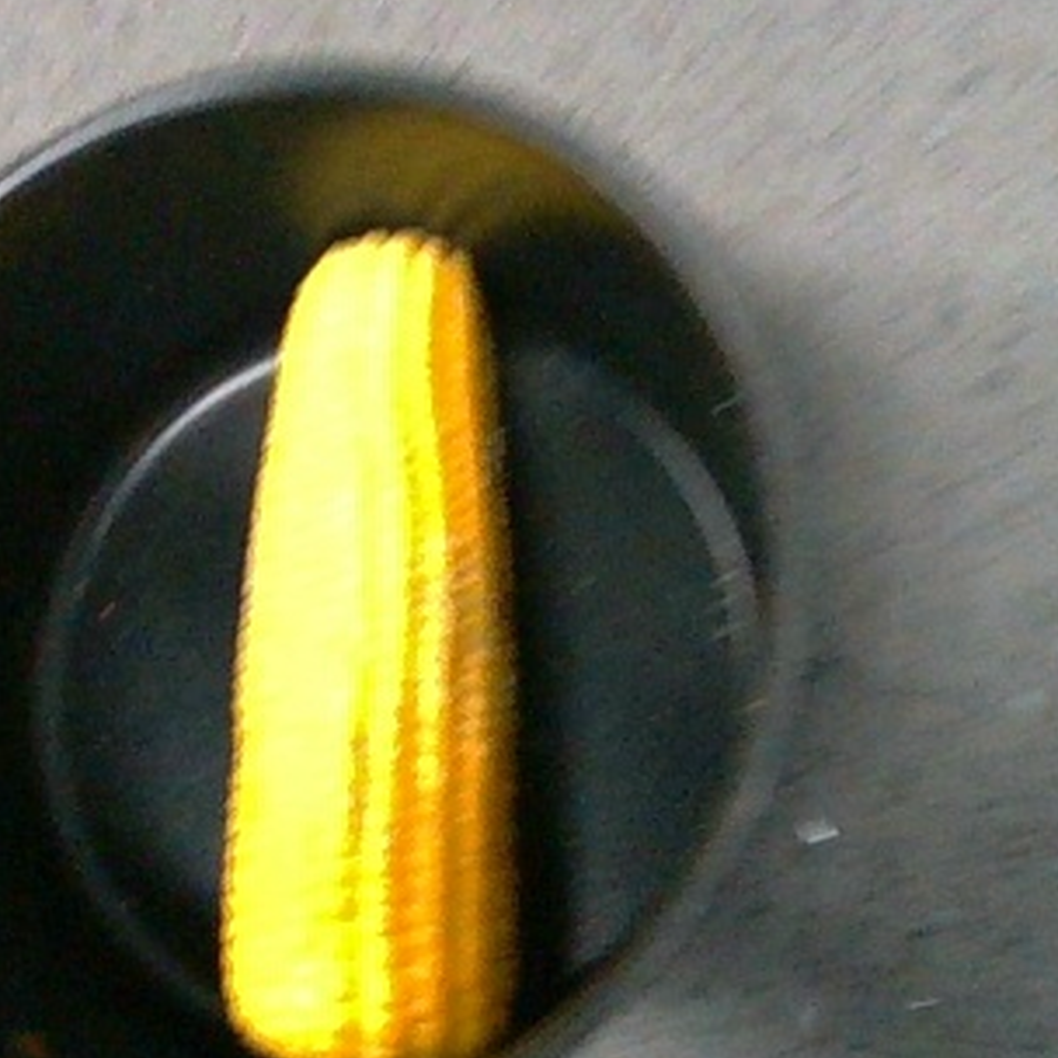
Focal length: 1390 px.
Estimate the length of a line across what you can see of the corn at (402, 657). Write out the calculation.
True span ≈ 4.8 cm
Edge pixels: (238, 657), (509, 657)
Span in pixels = 509 − 238 = 271 px
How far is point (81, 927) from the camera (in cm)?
26.6
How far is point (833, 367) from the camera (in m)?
0.272
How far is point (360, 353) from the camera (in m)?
0.247
